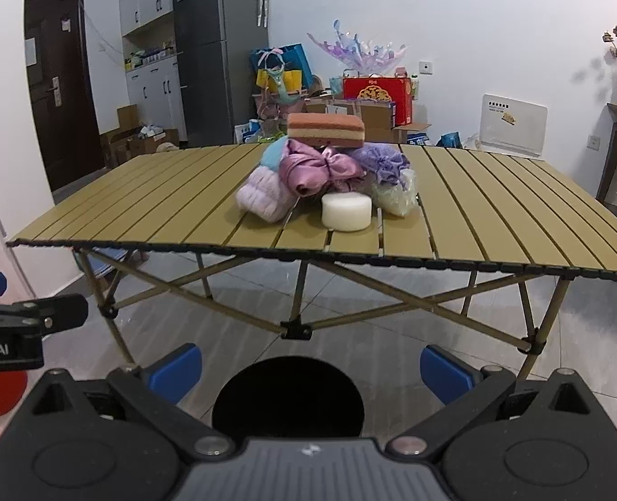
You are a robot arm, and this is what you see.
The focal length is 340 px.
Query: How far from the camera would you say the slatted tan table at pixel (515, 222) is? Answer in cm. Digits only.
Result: 40.4
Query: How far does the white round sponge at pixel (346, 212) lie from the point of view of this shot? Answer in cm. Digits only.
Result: 39.0
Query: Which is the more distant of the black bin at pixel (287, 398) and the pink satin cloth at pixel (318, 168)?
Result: black bin
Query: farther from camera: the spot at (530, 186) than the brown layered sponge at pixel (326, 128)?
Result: Yes.
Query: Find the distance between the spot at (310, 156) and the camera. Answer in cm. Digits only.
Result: 39.0
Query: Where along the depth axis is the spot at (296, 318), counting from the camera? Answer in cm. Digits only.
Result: 52.8
